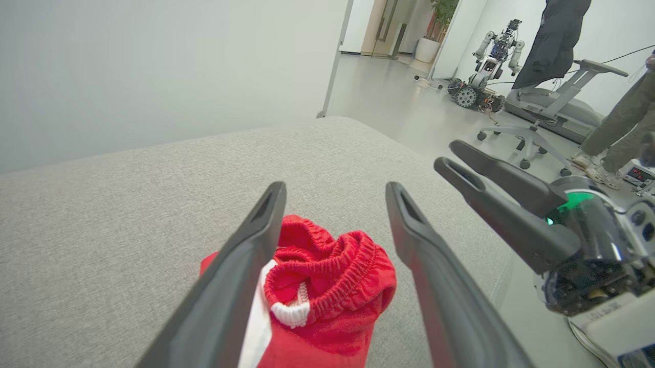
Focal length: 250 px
Q: Quick one: the spot at 177,347 nearer the lens than the garment at 328,286? Write 1 for yes and 0 for no.
A: 1
Q: Compared with the spot at 599,96, is the office chair at 543,117 farther from the camera? Write 1 for yes and 0 for no.
A: 0
Q: Find the distance between the spot at 472,217 and the camera. Use centimetres. Answer in a sentence.
A: Its depth is about 40.6 cm.
Q: How much larger is the depth of the spot at 436,107 than that of the spot at 521,78 in centimetres? Answer in a sentence.
A: The spot at 436,107 sits 92.0 cm further back.
Q: Please compute the straight-line distance between the garment at 328,286 and the office chair at 543,117. Use centimetres. Tell me briefly.
A: Looks like 232.1 cm.
Q: The spot at 111,21 is how far from the camera in centimetres? Tell me briefly.
A: Close to 44.1 cm.
Q: At what distance from the camera does the spot at 57,95 appear in centimetres? Answer in a sentence.
A: The camera is 44.4 cm from the spot at 57,95.
